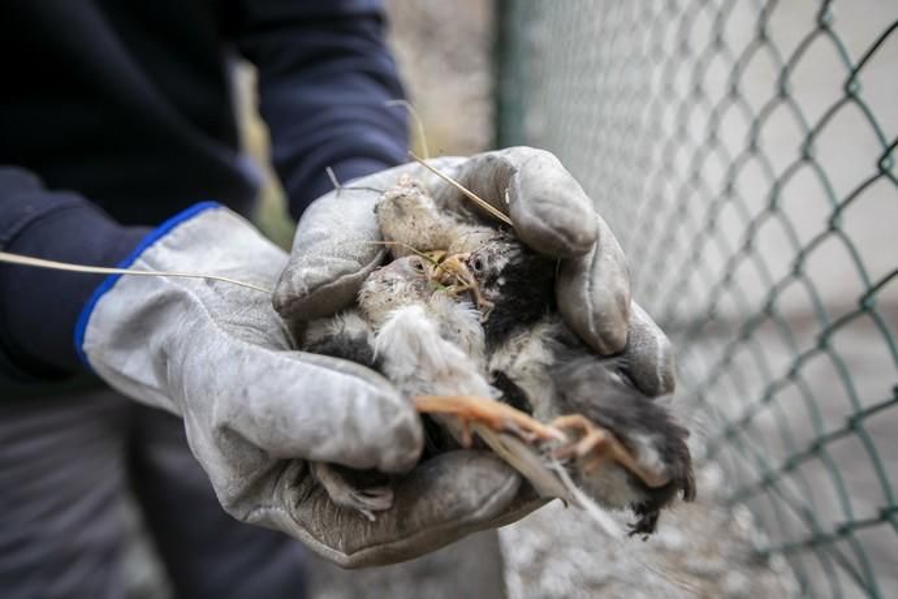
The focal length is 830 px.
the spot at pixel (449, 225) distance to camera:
0.398 m
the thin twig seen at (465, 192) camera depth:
0.377 m
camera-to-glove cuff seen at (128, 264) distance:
0.400 m
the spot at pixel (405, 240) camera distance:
0.387 m
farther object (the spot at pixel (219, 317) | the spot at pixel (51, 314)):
the spot at pixel (51, 314)
